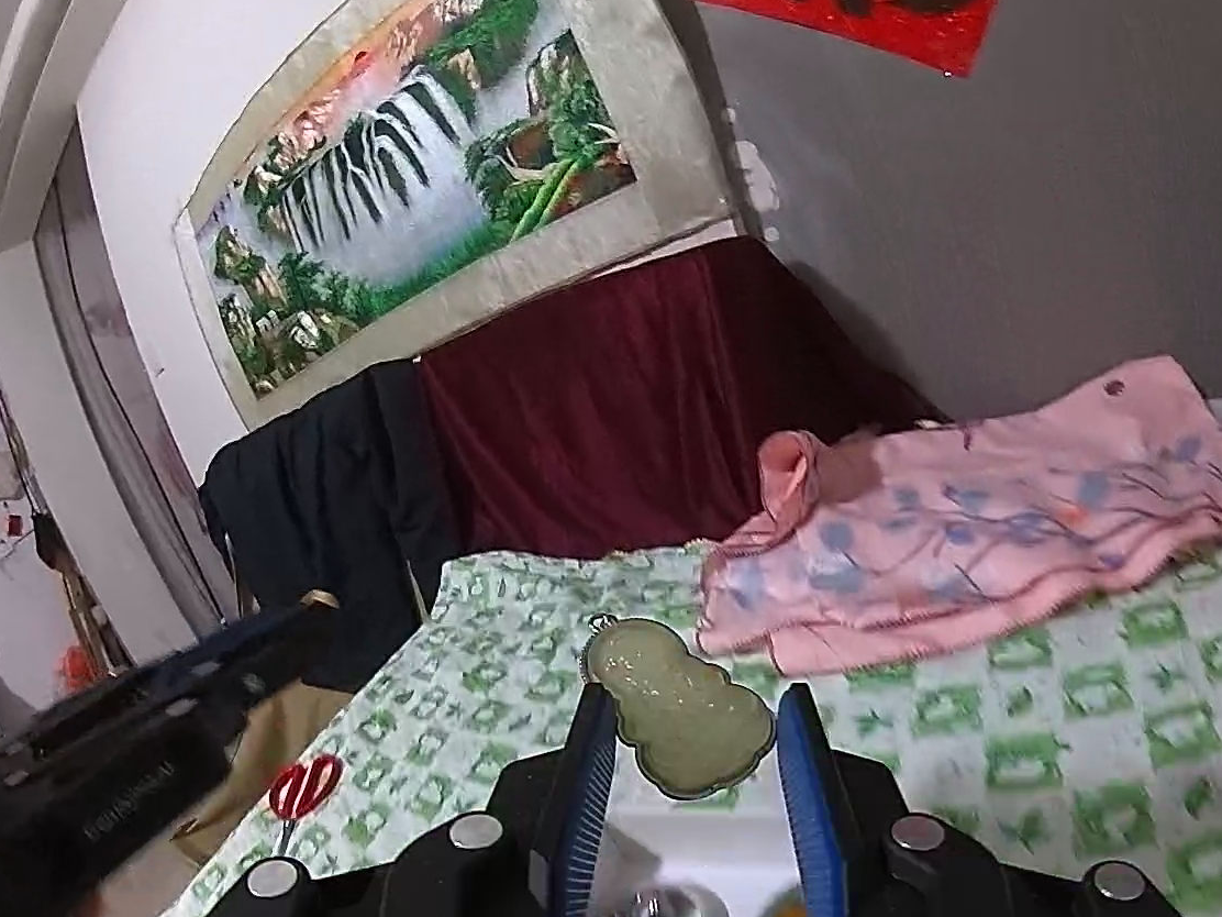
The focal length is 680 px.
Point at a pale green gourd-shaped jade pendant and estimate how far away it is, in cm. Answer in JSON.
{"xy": [684, 715], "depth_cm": 12.7}
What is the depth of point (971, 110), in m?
0.57
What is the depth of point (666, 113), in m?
0.66
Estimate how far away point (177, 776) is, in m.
0.10
